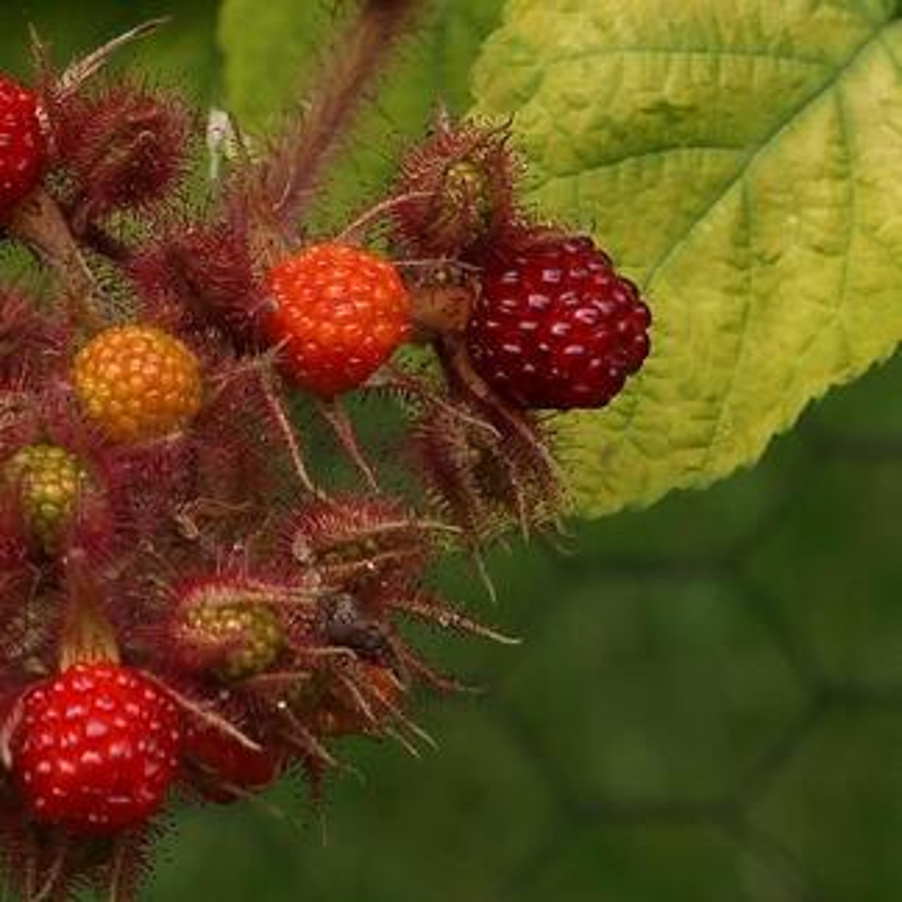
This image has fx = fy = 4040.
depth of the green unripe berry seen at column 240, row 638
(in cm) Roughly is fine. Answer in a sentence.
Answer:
The distance between the lens and the green unripe berry seen at column 240, row 638 is 23 cm.
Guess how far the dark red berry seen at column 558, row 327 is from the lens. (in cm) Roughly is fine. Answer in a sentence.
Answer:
From the viewpoint of this photo, the dark red berry seen at column 558, row 327 is 24 cm away.
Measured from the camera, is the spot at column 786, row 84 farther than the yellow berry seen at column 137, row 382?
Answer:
Yes
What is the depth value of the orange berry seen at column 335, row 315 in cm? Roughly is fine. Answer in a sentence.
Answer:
The z-distance from the camera to the orange berry seen at column 335, row 315 is 24 cm.
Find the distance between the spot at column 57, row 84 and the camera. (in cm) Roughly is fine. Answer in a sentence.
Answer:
From the viewpoint of this photo, the spot at column 57, row 84 is 25 cm away.
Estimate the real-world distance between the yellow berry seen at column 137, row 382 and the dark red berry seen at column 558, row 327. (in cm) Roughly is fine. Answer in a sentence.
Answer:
A string stretched from the yellow berry seen at column 137, row 382 to the dark red berry seen at column 558, row 327 would measure 3 cm.
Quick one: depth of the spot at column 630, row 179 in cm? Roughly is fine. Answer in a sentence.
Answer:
Measured from the camera, the spot at column 630, row 179 is 27 cm away.
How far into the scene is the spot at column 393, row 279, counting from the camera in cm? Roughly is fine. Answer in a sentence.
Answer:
The depth of the spot at column 393, row 279 is 24 cm.
